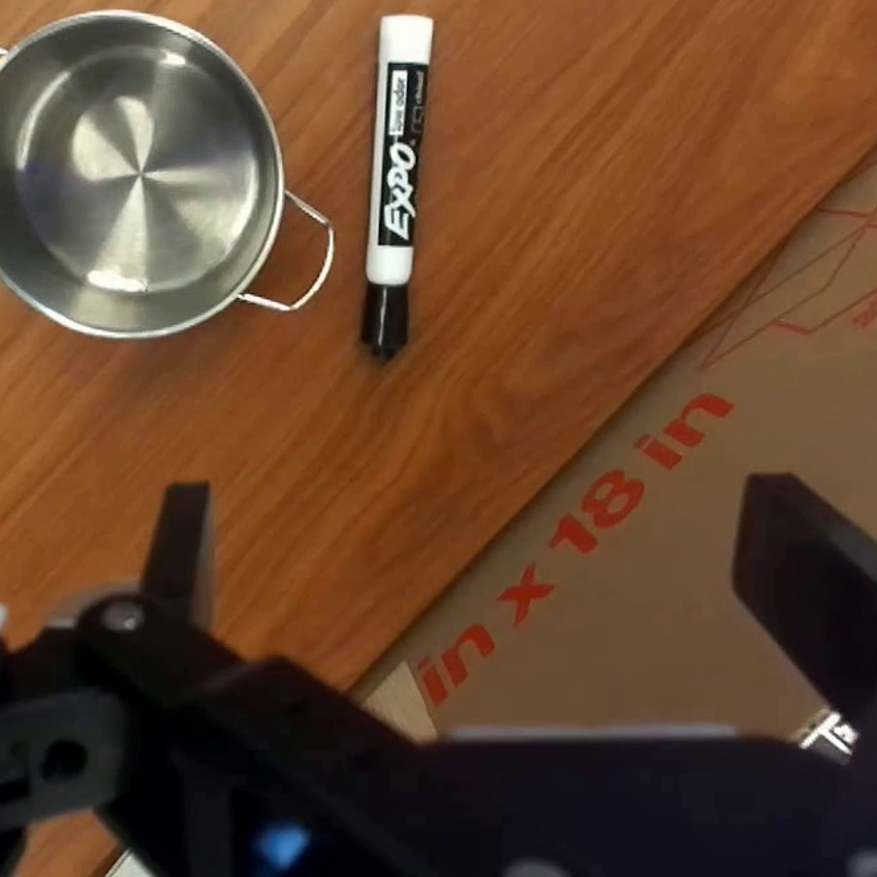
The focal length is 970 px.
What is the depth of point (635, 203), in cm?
36.9
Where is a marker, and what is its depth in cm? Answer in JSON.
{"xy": [408, 31], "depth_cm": 33.5}
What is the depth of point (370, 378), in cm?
37.6
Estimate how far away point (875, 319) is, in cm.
30.9
